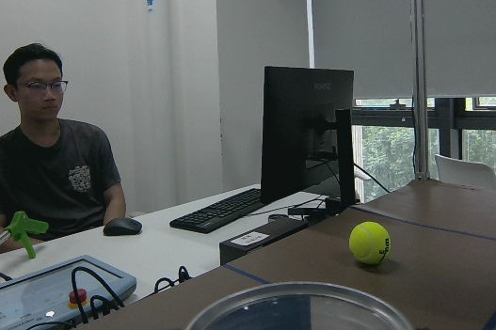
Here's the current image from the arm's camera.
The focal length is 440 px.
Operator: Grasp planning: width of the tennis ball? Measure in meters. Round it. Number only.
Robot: 0.07
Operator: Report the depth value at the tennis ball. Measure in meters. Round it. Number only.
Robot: 0.71
